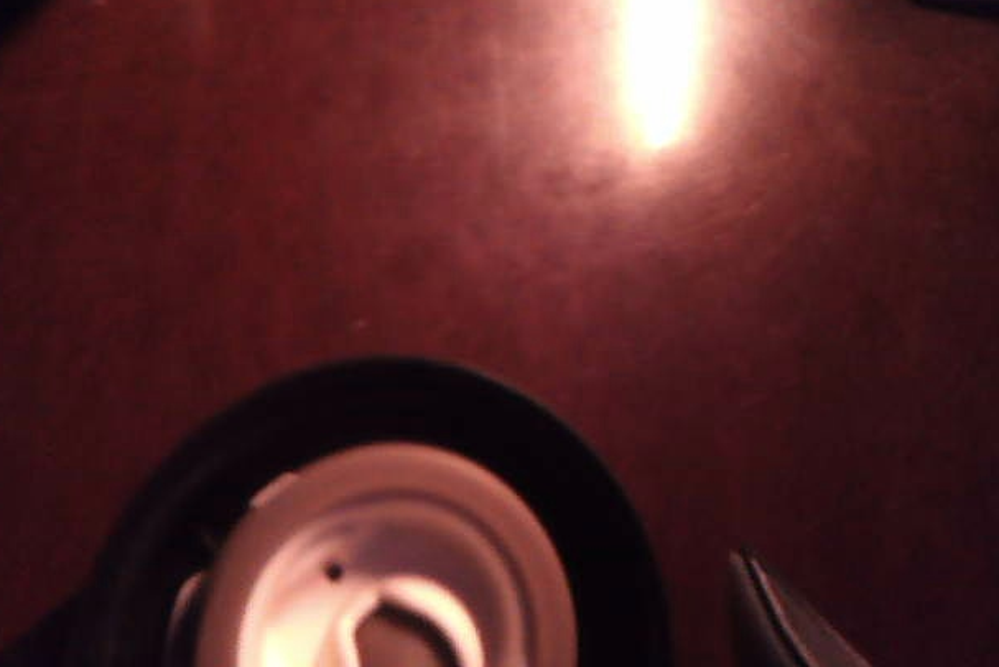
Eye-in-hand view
What's the hand-relative offset to the cap? Use a full sentence.
Expressed in the hand's own frame, the displacement to the cap is 5 mm left, 11 mm up and 6 mm back.
